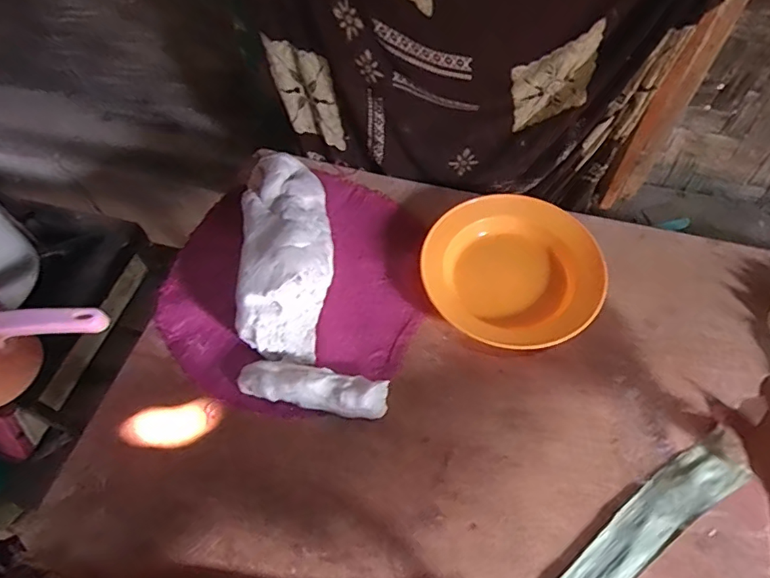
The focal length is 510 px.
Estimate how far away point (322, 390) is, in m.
0.541
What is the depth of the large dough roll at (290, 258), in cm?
63.4
